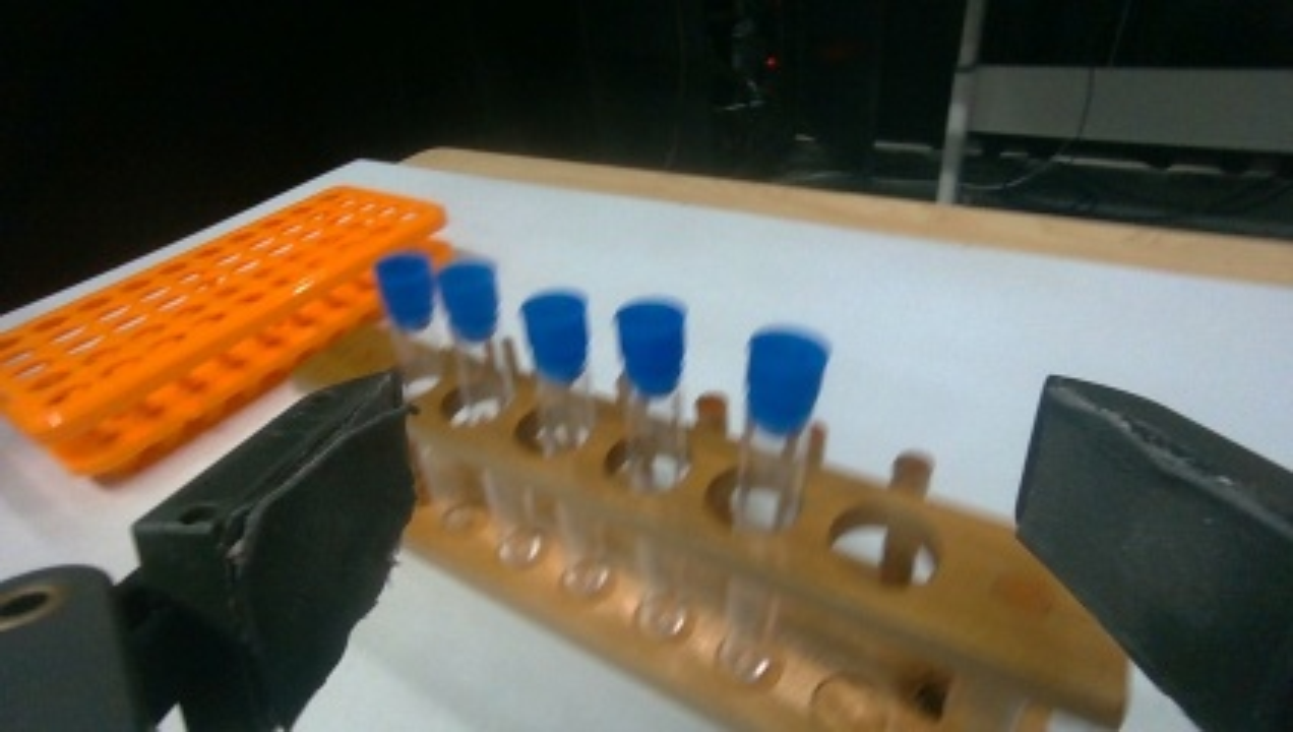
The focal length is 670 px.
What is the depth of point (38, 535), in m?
0.300
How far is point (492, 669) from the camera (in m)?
0.221
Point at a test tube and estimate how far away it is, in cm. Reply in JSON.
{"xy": [788, 352], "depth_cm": 13.3}
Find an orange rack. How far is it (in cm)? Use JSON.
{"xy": [154, 355], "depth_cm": 32.2}
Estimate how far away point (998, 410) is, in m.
0.289
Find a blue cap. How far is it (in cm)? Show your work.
Pixel: (648, 318)
Edge pixels: (651, 300), (651, 394)
Apparent size = 394 − 300 = 94 px
Physical size ≈ 2.2 cm
Depth = focal length × physical size / apparent size = 670 × 2.2 / 94 = 15.7 cm
